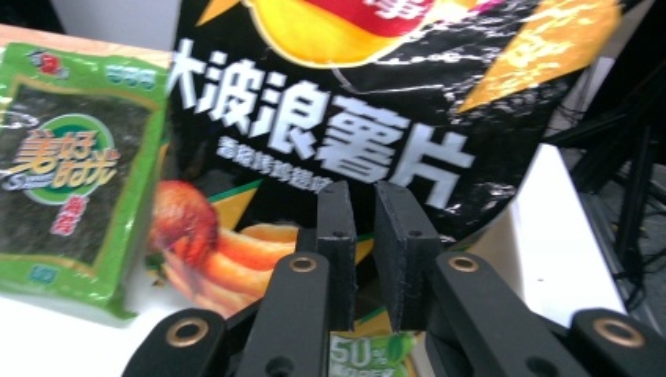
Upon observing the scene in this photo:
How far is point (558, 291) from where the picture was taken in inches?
8.11

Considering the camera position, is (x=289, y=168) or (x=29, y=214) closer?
(x=289, y=168)

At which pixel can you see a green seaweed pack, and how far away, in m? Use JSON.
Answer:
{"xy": [66, 172], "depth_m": 0.176}

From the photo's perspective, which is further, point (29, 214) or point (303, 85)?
point (29, 214)

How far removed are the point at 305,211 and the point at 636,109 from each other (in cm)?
112.7

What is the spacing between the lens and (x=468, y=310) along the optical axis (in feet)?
0.185

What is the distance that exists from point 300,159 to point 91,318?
152mm

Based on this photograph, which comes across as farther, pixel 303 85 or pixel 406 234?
pixel 303 85

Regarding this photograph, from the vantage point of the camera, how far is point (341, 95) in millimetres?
93

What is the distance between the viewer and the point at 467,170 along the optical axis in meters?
0.092

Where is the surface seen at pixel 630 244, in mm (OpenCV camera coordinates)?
(744, 137, 841)

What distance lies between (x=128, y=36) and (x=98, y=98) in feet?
4.968

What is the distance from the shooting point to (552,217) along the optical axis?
9.74 inches

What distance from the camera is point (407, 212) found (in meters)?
0.082

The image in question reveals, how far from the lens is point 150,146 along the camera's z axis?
0.567ft

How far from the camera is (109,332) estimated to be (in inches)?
6.70

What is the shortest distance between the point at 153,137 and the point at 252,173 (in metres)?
0.101

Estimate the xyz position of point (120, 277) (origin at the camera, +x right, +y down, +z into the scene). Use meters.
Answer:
(-0.102, 0.043, 0.164)
